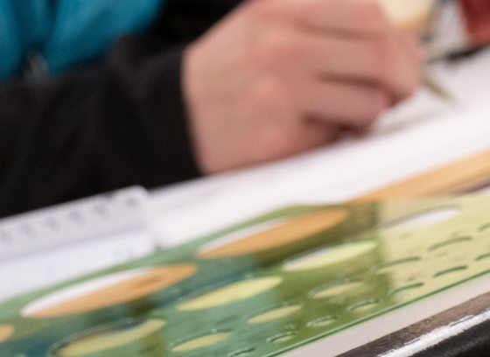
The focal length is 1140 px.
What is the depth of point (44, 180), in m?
0.298
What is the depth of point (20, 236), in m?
0.262
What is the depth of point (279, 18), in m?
0.307
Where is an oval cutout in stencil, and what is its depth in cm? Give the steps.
Pixel: (106, 290)
Opposite edges: (20, 313), (195, 268)
Size in the image = √((195 - 20)² + (313 - 268)²) = 181 px
Real size ≈ 3.5 cm
Distance from the camera = focal length × real size / size in the image = 1140 × 3.5 / 181 = 22.0 cm
